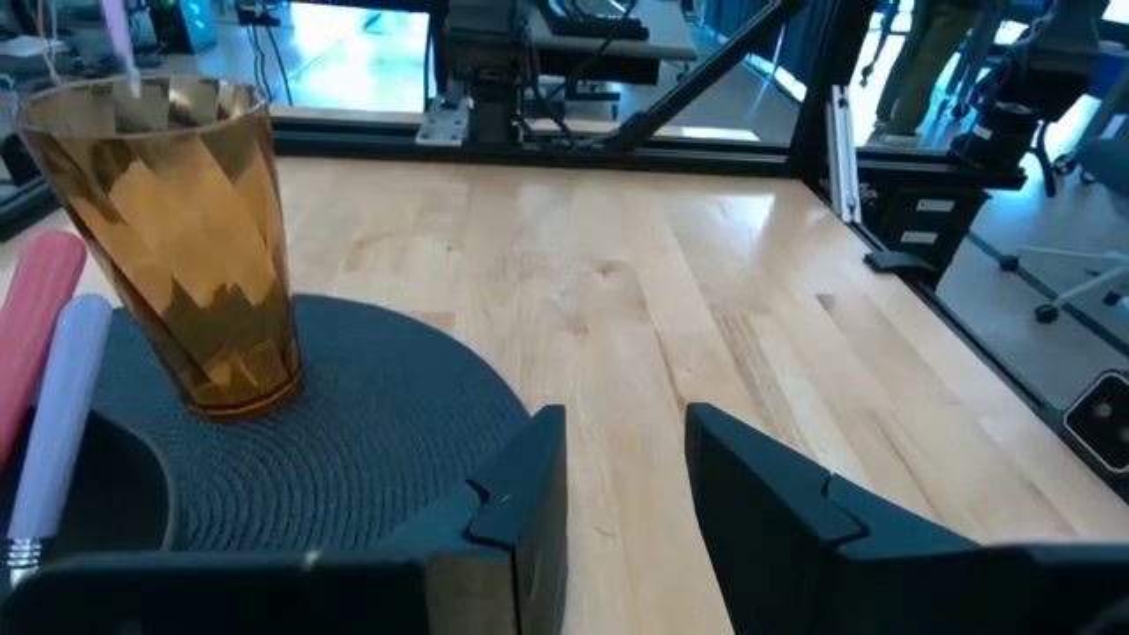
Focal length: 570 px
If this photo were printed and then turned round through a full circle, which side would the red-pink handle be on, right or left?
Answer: Left.
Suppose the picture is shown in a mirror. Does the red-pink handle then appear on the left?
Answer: No.
